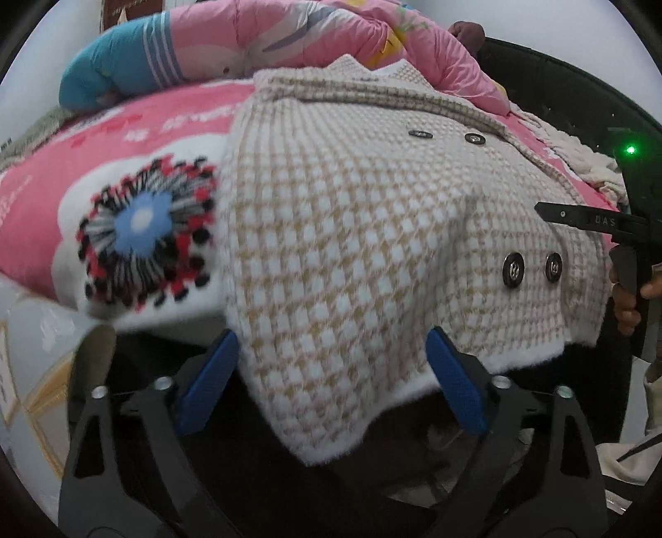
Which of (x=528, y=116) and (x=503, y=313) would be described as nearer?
(x=503, y=313)

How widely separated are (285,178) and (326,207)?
3.5 cm

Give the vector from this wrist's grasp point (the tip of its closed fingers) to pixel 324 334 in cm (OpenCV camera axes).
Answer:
(-0.4, 0.4, 1.4)

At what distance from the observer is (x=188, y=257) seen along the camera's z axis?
15.1 cm

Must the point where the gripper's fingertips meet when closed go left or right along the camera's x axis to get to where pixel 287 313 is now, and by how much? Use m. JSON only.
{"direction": "left", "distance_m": 0.025}

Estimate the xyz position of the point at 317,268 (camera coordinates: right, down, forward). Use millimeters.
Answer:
(-9, 1, 153)

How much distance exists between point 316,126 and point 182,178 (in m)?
0.142

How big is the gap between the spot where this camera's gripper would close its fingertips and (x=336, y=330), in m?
0.016

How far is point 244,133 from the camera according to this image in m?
0.191

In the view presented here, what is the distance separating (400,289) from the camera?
157 millimetres

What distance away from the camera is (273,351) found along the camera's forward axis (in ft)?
0.444

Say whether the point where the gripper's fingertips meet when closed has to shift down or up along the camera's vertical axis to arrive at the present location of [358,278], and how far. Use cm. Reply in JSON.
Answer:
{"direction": "up", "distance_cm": 2.8}

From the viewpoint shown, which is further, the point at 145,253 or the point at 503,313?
the point at 503,313

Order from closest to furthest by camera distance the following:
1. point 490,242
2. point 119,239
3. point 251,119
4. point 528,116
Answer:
1. point 119,239
2. point 490,242
3. point 251,119
4. point 528,116

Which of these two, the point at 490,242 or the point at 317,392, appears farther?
the point at 490,242

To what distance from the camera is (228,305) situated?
134 millimetres

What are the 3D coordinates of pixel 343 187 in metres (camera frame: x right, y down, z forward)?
(0.008, -0.053, 0.165)

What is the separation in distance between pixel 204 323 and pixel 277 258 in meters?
0.068

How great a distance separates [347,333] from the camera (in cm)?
14.7

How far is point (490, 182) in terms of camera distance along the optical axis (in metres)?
0.193

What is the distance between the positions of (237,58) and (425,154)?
620 mm

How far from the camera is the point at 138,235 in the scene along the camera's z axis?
137mm

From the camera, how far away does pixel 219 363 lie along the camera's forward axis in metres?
0.089

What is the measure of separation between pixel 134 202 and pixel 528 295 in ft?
1.083

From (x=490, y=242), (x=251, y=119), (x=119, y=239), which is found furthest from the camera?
(x=251, y=119)

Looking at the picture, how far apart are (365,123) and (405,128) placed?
2.23 inches

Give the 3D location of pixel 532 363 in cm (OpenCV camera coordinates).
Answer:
(19.1, 9.2, 17.7)
